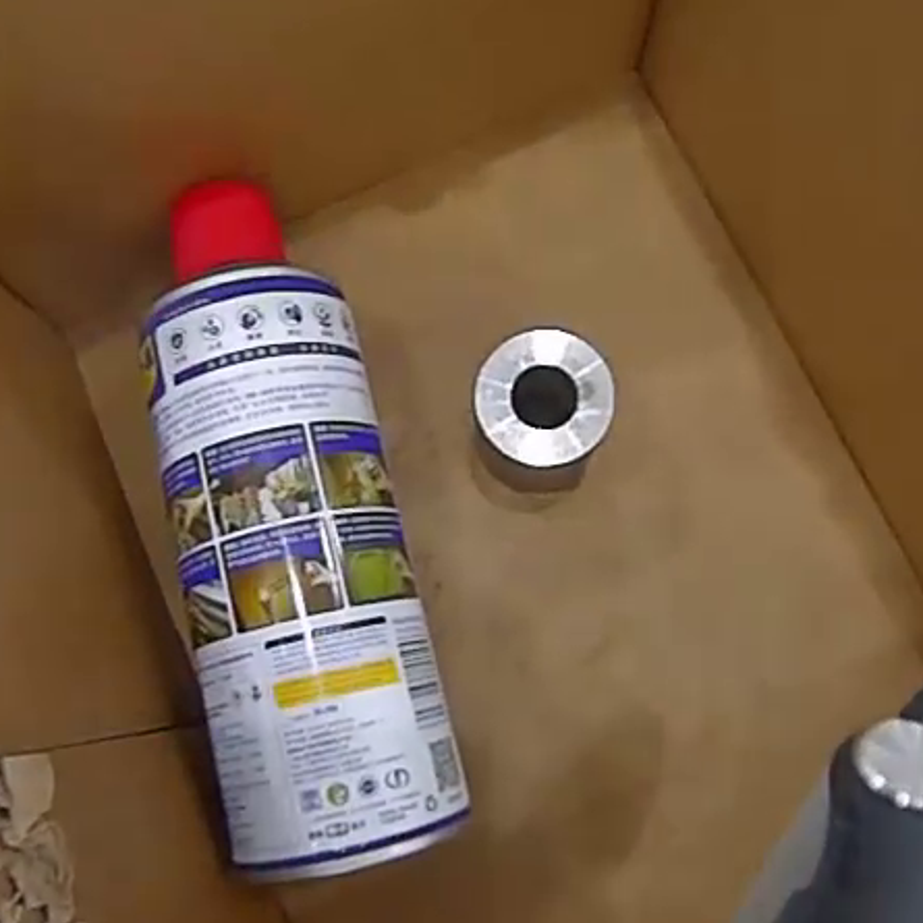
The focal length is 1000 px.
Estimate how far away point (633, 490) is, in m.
0.311
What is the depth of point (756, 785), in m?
0.292
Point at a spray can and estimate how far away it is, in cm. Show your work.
Position in the image: (301, 546)
Opposite edges: (220, 182), (356, 869)
Apparent size = sqrt((356 - 220)^2 + (869 - 182)^2) = 700 px
Physical size ≈ 19.4 cm
Depth = focal length * physical size / apparent size = 1000 * 19.4 / 700 = 27.7 cm
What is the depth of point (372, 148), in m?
0.313
